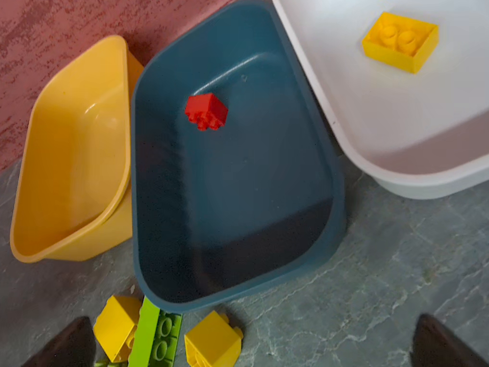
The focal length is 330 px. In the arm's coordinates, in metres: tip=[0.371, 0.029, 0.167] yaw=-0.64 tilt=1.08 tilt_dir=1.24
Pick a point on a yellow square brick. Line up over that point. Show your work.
Yellow square brick: pixel (401, 42)
Where the gripper would land: (363, 345)
Offset right in the image ≈ 0.073 m
Offset up in the image ≈ 0.200 m
Image right, in the arm's axes = (cos(yaw), sin(yaw)) = (cos(-0.64), sin(-0.64)) = (0.802, -0.597)
Image up, in the arm's axes = (-sin(yaw), cos(yaw)) = (0.597, 0.802)
Move = offset right * image right + offset up * image up = 0.073 * (0.802, -0.597) + 0.200 * (0.597, 0.802) = (0.178, 0.117) m
Target = tip + move = (0.371, 0.029) + (0.178, 0.117) = (0.549, 0.146) m
Distance to move = sqrt(0.178^2 + 0.117^2) = 0.213 m
Lined up before the move (within 0.02 m)? 0.213 >= 0.02, so no
